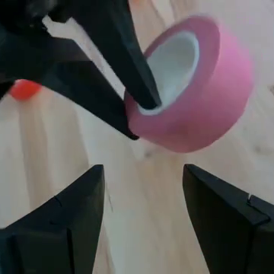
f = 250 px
the roll at (x=199, y=84) ahead of fingertips along the gripper's axis (mm) ... 5
gripper line to the roll at (x=199, y=84), vertical (wrist cam) (mm; positive means down) ... -40
